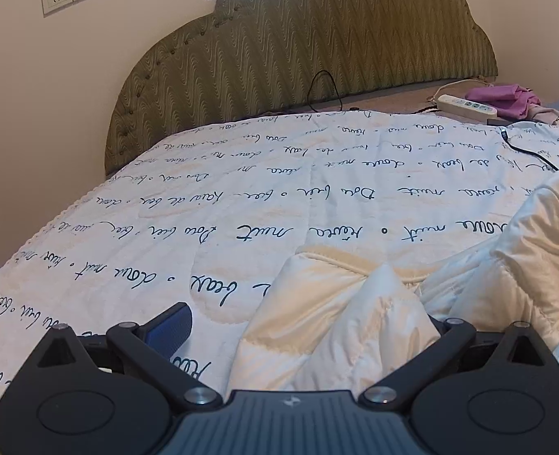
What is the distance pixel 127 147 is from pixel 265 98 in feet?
1.290

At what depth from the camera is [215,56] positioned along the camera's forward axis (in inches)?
27.53

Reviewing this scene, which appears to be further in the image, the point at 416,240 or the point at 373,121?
the point at 373,121

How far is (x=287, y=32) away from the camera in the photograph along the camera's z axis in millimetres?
757

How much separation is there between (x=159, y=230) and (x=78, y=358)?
0.221 meters

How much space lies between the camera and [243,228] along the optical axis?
0.257 m

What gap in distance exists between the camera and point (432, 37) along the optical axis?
1.030 metres

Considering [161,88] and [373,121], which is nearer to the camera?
[373,121]

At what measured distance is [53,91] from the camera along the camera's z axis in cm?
55.2

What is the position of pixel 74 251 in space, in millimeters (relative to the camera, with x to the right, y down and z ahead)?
(-207, 23, 260)

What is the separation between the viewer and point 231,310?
0.586ft

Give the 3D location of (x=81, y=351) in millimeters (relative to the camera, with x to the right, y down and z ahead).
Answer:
(-58, 35, 71)

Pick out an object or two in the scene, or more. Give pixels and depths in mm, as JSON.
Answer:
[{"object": "green padded headboard", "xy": [316, 40], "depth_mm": 806}]

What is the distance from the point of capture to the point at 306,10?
0.753 metres

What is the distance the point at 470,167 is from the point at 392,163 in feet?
0.291

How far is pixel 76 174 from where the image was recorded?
0.657 m

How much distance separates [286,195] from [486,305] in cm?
21.8

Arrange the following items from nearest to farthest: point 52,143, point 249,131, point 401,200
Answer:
point 401,200
point 249,131
point 52,143
